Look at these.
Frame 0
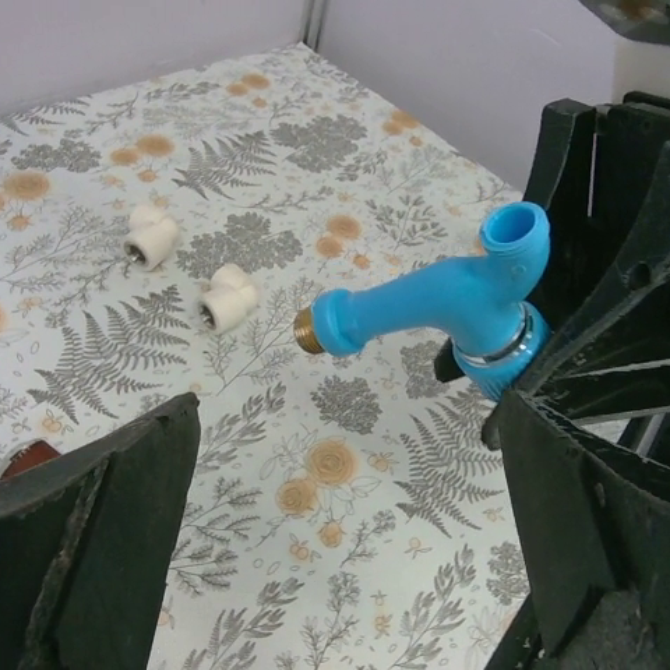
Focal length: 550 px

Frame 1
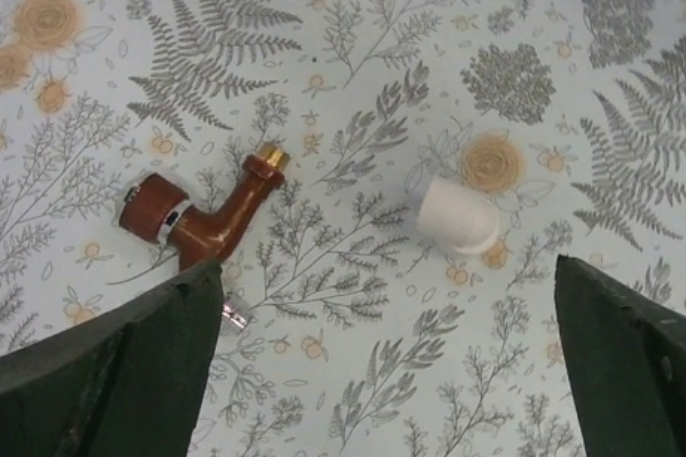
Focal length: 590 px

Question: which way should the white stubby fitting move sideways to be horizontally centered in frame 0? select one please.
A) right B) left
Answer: A)

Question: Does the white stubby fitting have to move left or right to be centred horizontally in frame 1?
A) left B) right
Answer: A)

